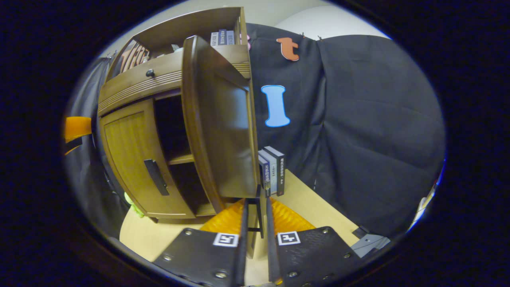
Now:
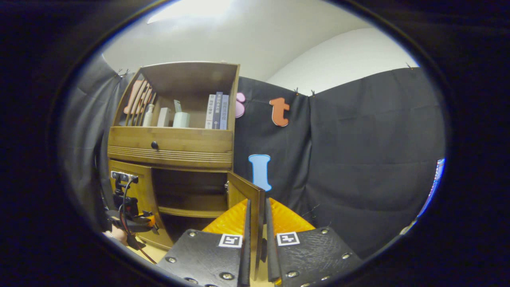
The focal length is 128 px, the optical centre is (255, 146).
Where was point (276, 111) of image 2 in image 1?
[285, 48]
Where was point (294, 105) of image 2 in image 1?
[303, 45]
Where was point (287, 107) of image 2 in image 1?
[296, 46]
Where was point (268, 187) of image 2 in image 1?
[286, 120]
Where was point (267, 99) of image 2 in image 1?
[273, 38]
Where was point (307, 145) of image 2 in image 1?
[321, 81]
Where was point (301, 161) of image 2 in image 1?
[316, 97]
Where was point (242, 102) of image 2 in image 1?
[247, 40]
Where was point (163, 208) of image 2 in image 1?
[169, 158]
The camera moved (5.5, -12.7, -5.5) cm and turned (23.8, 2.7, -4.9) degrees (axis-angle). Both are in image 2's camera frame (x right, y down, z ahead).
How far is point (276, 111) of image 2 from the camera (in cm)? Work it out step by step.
Same point in image 1: (285, 48)
Lens distortion: too large to triangulate
Estimated depth ~ 89.1 cm
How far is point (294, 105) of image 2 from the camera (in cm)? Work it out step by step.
Same point in image 1: (303, 45)
Lens distortion: too large to triangulate
Estimated depth ~ 97.6 cm
